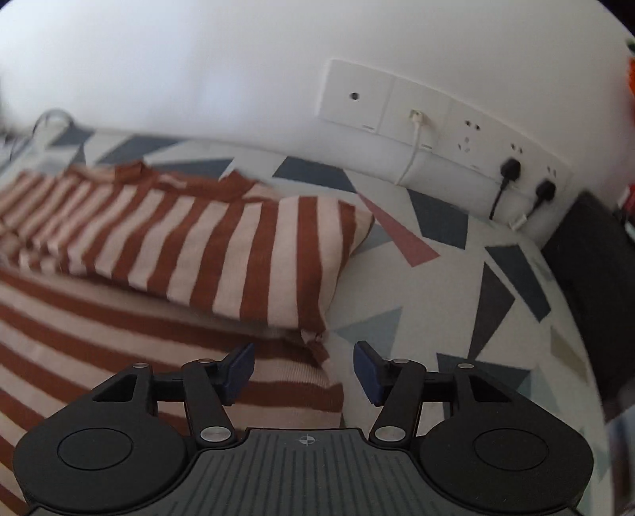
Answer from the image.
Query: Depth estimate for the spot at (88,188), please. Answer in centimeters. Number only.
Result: 26.8
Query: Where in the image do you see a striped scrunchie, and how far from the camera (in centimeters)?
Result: Not in frame.
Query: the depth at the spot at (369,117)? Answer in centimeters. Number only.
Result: 35.7
